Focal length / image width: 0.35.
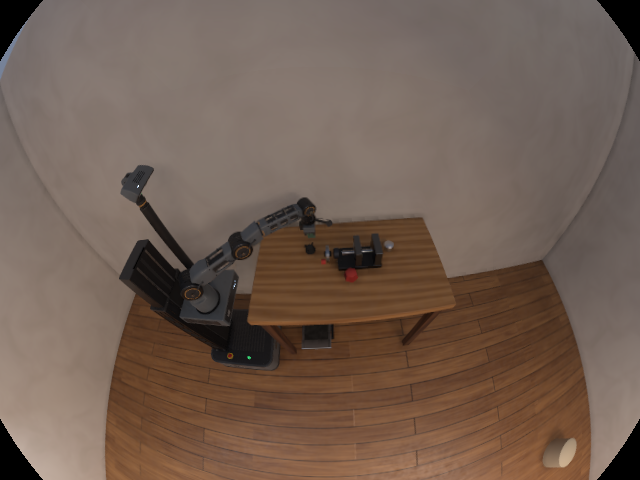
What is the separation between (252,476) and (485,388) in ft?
6.370

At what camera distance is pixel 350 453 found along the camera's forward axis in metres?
1.028

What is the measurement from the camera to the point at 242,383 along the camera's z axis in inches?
56.79

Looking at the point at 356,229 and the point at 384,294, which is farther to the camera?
the point at 356,229

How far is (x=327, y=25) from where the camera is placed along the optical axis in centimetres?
53.4

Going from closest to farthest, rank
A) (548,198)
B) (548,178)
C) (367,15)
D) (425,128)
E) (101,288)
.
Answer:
(367,15) → (425,128) → (548,178) → (548,198) → (101,288)

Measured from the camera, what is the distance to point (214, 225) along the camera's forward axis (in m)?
1.306

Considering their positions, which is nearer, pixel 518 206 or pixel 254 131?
pixel 254 131

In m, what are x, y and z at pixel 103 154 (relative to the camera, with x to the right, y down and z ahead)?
(-1.314, -0.519, 0.803)

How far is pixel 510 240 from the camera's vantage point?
1.474m

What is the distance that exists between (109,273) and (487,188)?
3.580m

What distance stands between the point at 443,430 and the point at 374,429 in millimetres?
543

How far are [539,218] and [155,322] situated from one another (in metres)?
3.924

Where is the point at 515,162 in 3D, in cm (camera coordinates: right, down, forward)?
(119.3, -47.3, 91.4)

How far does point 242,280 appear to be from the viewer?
1.817 metres

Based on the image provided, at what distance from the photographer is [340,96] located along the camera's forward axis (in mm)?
763

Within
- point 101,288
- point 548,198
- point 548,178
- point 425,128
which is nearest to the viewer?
point 425,128

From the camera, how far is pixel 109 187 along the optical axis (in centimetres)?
98.6

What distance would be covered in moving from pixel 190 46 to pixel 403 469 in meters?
2.670

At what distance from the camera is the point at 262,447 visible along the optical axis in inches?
42.64

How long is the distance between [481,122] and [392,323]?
5.172ft

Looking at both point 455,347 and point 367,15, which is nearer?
point 367,15

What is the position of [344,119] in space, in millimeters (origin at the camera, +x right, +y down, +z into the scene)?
(104, -514, 842)
